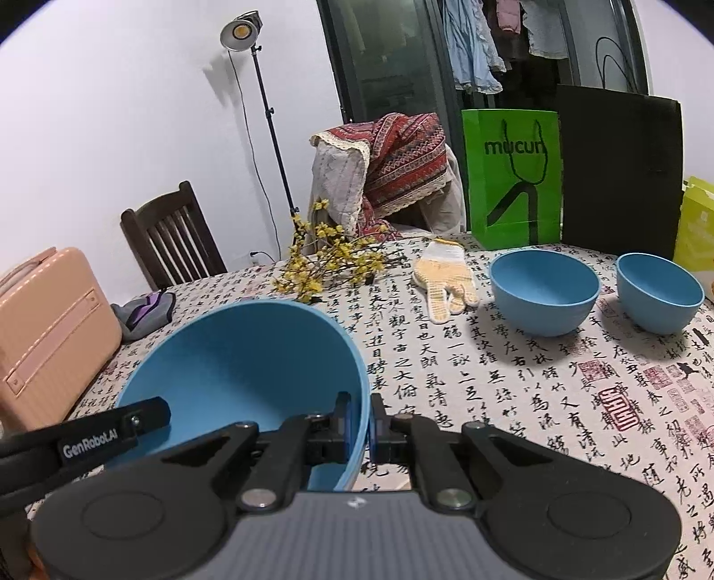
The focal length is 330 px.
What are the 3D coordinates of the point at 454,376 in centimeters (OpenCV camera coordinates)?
(10.7, 6.1, 35.4)

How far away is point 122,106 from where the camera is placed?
697 millimetres

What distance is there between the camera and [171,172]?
1.010m

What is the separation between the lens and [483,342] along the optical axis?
1.279 feet

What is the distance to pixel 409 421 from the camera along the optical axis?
99 mm

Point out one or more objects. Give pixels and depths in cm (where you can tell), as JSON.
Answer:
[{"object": "large blue bowl", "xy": [250, 357], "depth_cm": 19.9}, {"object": "knitted glove", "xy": [446, 277], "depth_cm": 50.3}, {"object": "medium blue bowl", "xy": [542, 290], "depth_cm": 42.2}, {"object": "small blue bowl", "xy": [658, 290]}]

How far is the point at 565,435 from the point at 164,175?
1.316 metres

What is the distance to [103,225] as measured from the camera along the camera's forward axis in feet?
2.238

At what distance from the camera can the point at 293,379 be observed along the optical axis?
0.194m

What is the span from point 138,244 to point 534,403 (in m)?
1.008

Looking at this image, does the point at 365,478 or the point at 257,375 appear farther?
the point at 365,478

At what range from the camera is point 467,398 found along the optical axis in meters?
0.325

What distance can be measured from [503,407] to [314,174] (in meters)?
1.047

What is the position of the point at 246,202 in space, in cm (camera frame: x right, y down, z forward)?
(-62.6, -66.5, 169.5)

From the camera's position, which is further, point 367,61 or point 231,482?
point 367,61

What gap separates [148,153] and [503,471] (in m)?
1.265

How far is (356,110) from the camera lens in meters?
1.671

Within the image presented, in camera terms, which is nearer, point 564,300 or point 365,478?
point 365,478
